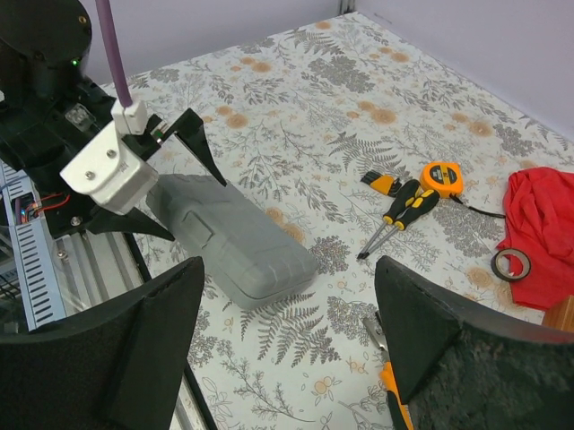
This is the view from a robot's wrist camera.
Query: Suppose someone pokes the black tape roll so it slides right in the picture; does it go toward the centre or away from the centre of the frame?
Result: away from the centre
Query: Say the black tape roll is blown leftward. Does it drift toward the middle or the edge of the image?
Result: the middle
